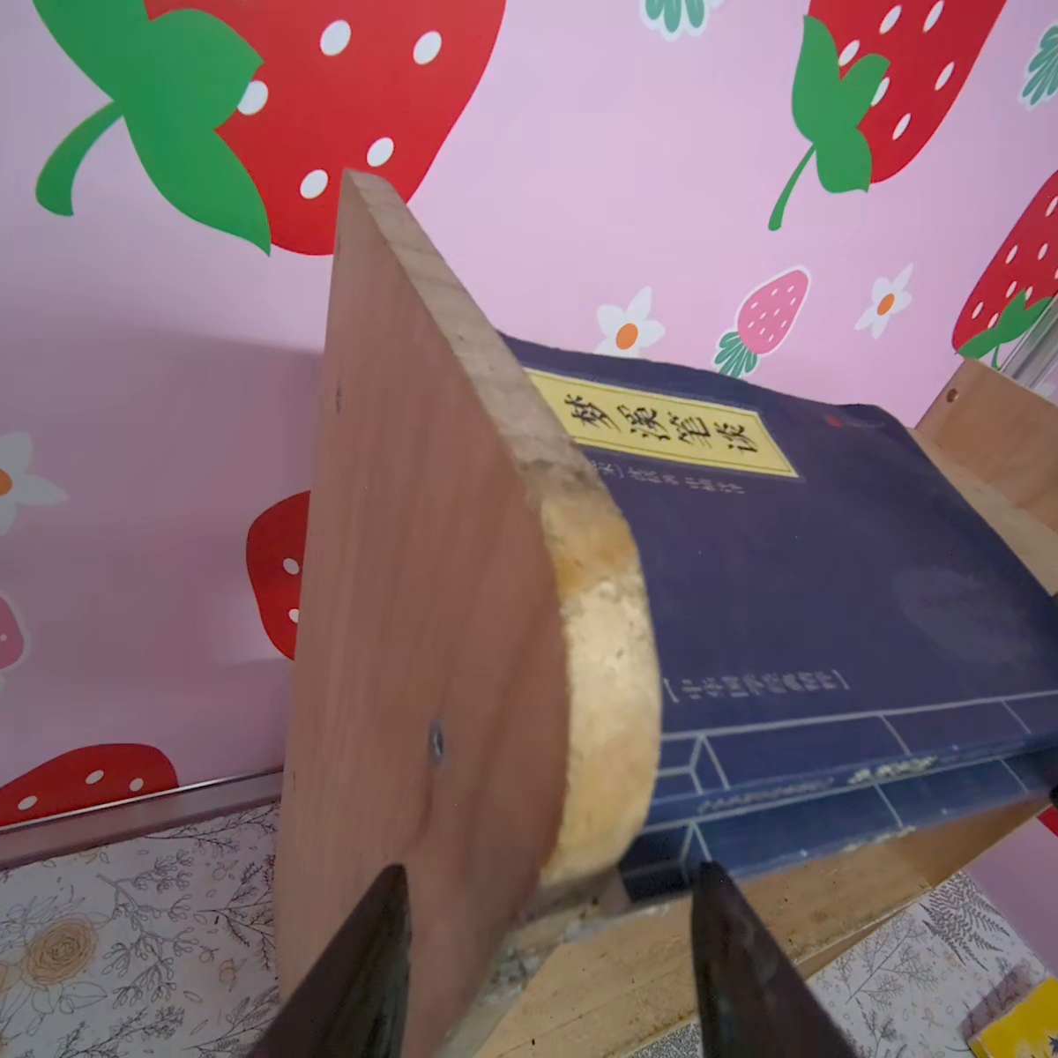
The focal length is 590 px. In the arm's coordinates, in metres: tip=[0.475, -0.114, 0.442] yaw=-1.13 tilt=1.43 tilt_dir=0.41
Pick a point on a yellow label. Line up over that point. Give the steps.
Yellow label: pixel (622, 420)
Spot straight below the gripper: (547, 899)
Offset right in the picture ~ 0.013 m
Offset up in the picture ~ 0.113 m
Picture right, in the arm's axes = (cos(yaw), sin(yaw)) = (cos(-1.13), sin(-1.13)) = (0.427, -0.904)
Picture up, in the arm's axes = (-sin(yaw), cos(yaw)) = (0.904, 0.427)
Move = offset right * picture right + offset up * picture up = 0.013 * (0.427, -0.904) + 0.113 * (0.904, 0.427) = (0.108, 0.036) m
Target = tip + move = (0.475, -0.114) + (0.108, 0.036) = (0.583, -0.078) m
Distance to move = sqrt(0.108**2 + 0.036**2) = 0.114 m
Lined up already (within 0.02 m)? 0.114 >= 0.02, so no
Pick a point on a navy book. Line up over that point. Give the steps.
Navy book: pixel (881, 670)
Spot straight below the gripper: (547, 899)
Offset right in the picture ~ 0.074 m
Offset up in the picture ~ 0.049 m
Picture right, in the arm's axes = (cos(yaw), sin(yaw)) = (cos(-1.13), sin(-1.13)) = (0.427, -0.904)
Picture up, in the arm's axes = (-sin(yaw), cos(yaw)) = (0.904, 0.427)
Move = offset right * picture right + offset up * picture up = 0.074 * (0.427, -0.904) + 0.049 * (0.904, 0.427) = (0.076, -0.046) m
Target = tip + move = (0.475, -0.114) + (0.076, -0.046) = (0.551, -0.160) m
Distance to move = sqrt(0.076**2 + (-0.046)**2) = 0.089 m
Lined up already (within 0.02 m)? 0.089 >= 0.02, so no
